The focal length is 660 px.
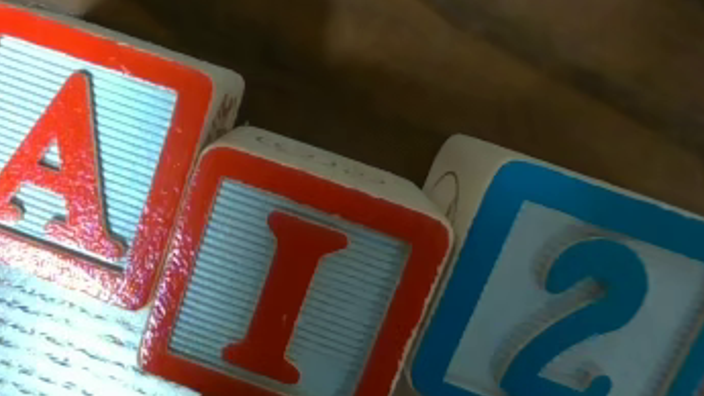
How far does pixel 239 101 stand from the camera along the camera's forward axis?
98 millimetres

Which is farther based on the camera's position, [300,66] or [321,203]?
[300,66]

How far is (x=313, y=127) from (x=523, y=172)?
0.038 m

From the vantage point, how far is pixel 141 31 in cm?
9.9

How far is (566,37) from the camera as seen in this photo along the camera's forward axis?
0.103m

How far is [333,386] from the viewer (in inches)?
3.07

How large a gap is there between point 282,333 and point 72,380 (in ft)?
0.177

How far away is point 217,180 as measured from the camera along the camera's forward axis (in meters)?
0.073

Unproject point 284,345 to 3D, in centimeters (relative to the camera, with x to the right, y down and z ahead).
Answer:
(-0.8, 1.7, 7.7)

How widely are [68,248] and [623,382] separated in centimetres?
6.5

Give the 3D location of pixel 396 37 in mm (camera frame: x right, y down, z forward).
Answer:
(6, -24, 102)

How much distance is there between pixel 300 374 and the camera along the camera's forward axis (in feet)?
0.254

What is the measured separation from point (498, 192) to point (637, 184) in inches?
1.64

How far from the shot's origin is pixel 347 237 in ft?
0.246

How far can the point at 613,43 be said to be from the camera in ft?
0.340

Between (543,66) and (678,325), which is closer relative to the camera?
(678,325)

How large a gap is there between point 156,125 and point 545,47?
0.060 metres

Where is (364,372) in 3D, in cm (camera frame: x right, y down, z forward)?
(0.1, 2.0, 7.8)

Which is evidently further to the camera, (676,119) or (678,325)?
(676,119)

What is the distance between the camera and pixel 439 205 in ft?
0.295
